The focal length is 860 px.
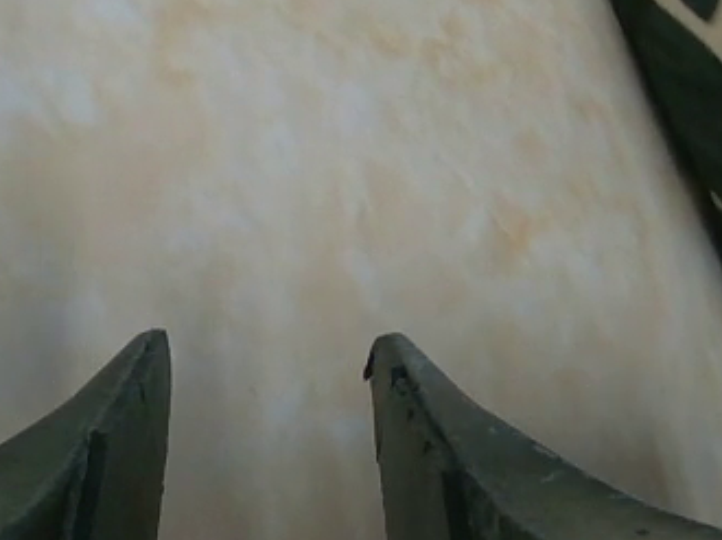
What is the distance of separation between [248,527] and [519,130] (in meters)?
0.260

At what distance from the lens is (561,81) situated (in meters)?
0.485

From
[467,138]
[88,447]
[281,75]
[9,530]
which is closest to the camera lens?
[9,530]

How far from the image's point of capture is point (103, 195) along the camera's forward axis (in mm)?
235

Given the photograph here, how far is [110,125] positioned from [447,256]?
6.49 inches

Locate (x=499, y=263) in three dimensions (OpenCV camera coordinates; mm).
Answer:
(62, -3, 393)

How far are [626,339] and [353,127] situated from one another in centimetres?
22.7

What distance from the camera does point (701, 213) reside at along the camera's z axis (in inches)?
24.11

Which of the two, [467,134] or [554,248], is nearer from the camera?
[467,134]

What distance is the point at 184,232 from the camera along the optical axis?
25.5cm

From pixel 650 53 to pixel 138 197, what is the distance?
16.45 inches

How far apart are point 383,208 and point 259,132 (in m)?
0.067

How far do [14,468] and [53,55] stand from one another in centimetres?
17.4

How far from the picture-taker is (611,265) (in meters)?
0.484

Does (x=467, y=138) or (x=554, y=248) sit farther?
(x=554, y=248)

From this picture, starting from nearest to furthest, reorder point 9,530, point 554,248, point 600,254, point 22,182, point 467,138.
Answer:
1. point 9,530
2. point 22,182
3. point 467,138
4. point 554,248
5. point 600,254

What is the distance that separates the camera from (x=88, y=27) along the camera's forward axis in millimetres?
242

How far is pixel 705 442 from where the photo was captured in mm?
530

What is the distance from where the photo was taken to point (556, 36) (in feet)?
1.619

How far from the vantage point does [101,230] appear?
0.232 m

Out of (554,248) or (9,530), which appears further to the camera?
(554,248)

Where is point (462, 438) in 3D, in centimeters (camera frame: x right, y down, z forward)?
(1.1, 1.9, 9.9)

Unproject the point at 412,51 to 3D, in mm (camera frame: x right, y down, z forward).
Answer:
(22, -96, 374)
